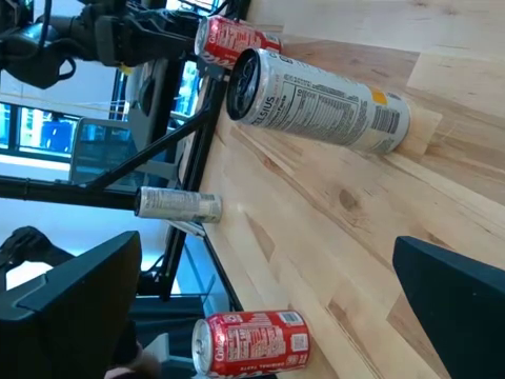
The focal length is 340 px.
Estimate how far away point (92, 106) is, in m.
2.855
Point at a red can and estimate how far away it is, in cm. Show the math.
Position in the image: (249, 343)
Edges: (192, 346), (308, 342)
Span in the image = √((308 − 192)² + (346 − 342)²) = 116 px
Actual span ≈ 12.8 cm
Distance from the camera = focal length × actual span ÷ span in the image = 340 × 12.8 ÷ 116 = 37.5 cm
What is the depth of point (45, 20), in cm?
42.6
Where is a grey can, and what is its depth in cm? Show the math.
Position in the image: (167, 204)
Edges: (136, 201), (221, 209)
Span in the image = √((221 − 136)² + (209 − 201)²) = 85 px
Actual span ≈ 16.0 cm
Distance from the camera = focal length × actual span ÷ span in the image = 340 × 16.0 ÷ 85 = 64.0 cm
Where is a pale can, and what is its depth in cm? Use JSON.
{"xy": [289, 98], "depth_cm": 24.9}
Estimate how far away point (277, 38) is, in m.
0.543
